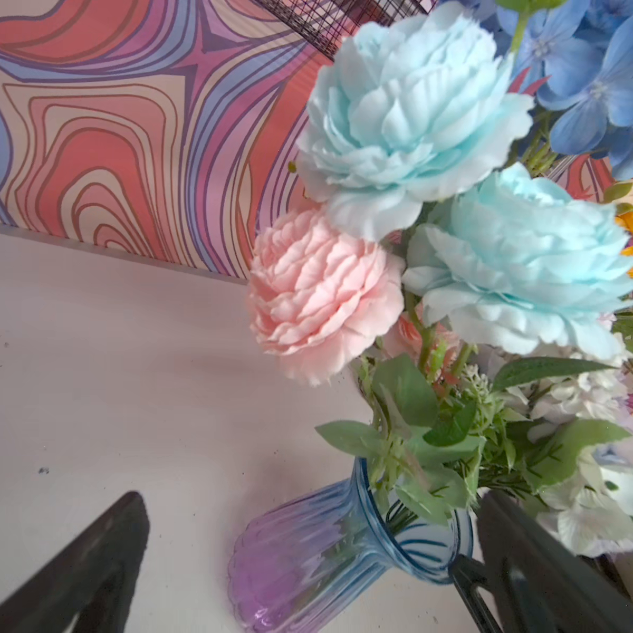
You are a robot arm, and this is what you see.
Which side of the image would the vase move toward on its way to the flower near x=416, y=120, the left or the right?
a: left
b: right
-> b
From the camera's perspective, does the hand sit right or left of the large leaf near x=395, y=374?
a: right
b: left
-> b
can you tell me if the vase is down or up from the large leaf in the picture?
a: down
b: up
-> a
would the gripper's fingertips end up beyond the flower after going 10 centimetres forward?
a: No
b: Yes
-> b
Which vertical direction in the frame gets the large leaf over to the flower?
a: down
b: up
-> b
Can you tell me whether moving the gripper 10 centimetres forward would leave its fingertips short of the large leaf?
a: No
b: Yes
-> a
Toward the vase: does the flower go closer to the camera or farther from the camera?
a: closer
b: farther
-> b
